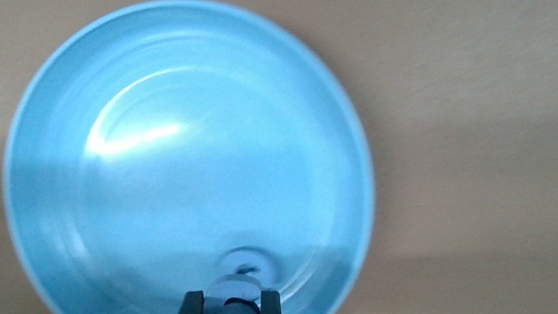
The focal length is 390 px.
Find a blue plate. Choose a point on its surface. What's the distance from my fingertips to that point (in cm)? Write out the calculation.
Where the fingertips would meet: pixel (231, 311), depth ≈ 16.4 cm
Blue plate: pixel (188, 150), depth ≈ 21.5 cm
Ahead = object depth - fingertip depth = 21.5 - 16.4 = 5.1 cm
Right of the fingertips ≈ -2.8 cm
Down from the fingertips ≈ -7.1 cm
Distance = √(ahead² + right² + down²) = √(5.1² + (-2.8)² + (-7.1)²) = 9.2 cm
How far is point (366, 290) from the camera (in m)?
0.218
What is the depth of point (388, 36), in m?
0.200
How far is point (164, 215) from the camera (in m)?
0.221
